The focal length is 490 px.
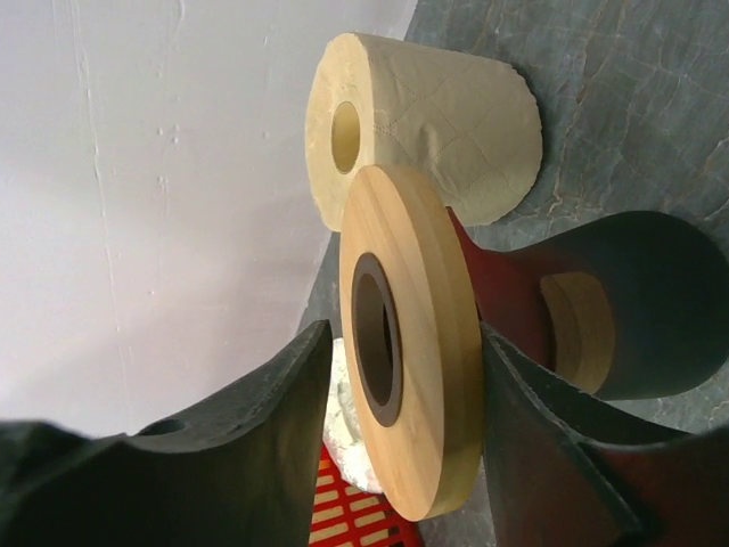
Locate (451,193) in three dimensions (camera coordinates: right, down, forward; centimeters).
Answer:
(4.9, -4.5, 27.0)

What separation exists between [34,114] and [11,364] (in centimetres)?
36.3

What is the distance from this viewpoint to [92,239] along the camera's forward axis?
0.502 meters

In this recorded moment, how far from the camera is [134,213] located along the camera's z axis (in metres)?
0.493

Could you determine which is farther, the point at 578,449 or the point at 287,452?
the point at 287,452

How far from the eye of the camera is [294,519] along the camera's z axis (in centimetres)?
10.0

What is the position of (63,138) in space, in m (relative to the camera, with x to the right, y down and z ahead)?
(-0.239, -0.108, 0.410)

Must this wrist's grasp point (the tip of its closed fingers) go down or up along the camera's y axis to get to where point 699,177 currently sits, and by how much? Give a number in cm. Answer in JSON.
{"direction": "up", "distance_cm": 6.1}

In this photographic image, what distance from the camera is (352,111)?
284 mm

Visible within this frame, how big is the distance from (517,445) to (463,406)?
3.3cm

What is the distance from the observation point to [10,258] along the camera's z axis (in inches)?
19.29

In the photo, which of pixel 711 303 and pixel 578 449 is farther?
pixel 711 303

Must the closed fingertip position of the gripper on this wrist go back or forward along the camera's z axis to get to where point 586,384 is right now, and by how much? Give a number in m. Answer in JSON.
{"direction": "forward", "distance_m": 0.030}

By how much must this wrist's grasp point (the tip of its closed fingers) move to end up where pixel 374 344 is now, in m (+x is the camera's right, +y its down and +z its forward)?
(-0.007, 0.008, 0.028)

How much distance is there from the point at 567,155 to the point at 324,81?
15.1 centimetres

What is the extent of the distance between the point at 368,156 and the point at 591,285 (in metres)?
0.129

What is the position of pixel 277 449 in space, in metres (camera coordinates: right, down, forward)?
(-0.015, 0.031, 0.087)

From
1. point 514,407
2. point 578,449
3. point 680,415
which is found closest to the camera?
point 578,449

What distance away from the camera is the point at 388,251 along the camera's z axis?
0.471 feet

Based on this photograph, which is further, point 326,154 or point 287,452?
point 326,154

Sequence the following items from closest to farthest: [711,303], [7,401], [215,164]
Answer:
[711,303] → [215,164] → [7,401]

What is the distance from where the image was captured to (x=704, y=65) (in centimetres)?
19.9

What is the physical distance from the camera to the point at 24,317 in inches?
22.02

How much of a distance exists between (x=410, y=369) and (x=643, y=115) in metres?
0.184

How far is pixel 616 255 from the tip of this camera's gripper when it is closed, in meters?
0.109

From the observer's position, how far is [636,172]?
233mm

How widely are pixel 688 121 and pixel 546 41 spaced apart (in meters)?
0.104
